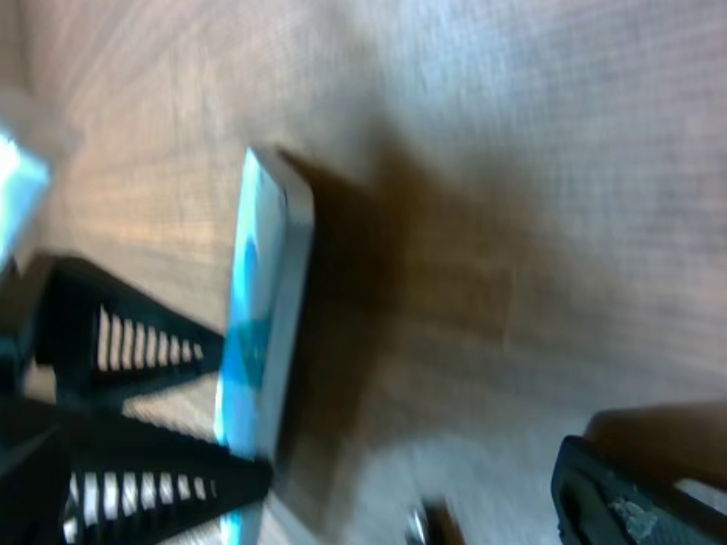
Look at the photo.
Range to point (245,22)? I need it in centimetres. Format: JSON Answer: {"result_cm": 18}
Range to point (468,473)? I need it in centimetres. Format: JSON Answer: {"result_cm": 12}
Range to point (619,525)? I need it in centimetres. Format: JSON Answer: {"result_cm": 8}
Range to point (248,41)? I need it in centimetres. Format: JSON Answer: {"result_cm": 18}
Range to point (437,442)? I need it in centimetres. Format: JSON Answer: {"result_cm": 13}
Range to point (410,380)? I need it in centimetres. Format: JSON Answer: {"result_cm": 13}
